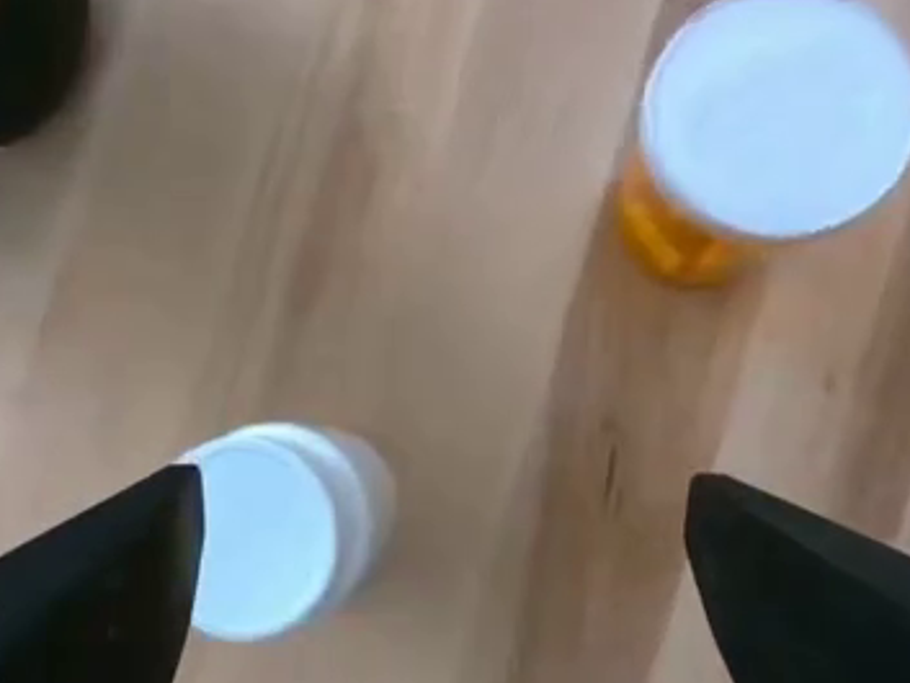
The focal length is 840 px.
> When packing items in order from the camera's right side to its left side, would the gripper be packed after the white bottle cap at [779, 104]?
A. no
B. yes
B. yes
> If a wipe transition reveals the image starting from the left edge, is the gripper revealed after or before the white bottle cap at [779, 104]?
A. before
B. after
A. before
